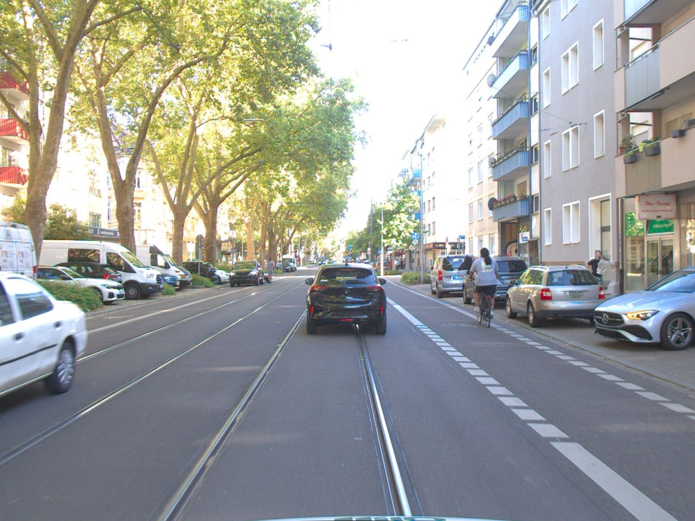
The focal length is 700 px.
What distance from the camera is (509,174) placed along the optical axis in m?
44.5

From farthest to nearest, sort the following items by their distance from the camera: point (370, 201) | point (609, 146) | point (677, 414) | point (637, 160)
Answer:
point (370, 201) → point (609, 146) → point (637, 160) → point (677, 414)

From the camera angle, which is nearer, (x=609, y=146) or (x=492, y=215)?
(x=609, y=146)

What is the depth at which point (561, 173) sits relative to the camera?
3431 cm

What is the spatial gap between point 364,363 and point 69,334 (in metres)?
4.29

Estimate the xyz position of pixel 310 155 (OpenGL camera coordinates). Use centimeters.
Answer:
(-243, 659, -4628)

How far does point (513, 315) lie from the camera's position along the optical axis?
1990 cm

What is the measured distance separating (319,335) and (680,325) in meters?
6.80

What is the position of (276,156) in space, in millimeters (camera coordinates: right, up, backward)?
(-4719, 6563, -46273)

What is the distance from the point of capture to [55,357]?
7.89 m

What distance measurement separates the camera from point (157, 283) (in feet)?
102

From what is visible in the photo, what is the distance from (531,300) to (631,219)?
36.3 feet

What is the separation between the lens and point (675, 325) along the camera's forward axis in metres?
12.5

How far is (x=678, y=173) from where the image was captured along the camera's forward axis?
65.0 ft

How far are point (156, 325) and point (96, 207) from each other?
4731 cm

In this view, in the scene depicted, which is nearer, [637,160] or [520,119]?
[637,160]

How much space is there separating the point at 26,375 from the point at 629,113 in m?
21.9

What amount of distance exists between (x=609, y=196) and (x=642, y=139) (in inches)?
133

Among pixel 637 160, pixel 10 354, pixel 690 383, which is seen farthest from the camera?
pixel 637 160

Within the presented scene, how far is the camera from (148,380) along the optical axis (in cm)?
910

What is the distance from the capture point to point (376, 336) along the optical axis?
14358 millimetres

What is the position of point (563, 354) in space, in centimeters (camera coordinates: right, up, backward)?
(385, -159, -1247)

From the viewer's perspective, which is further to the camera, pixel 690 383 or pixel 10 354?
pixel 690 383
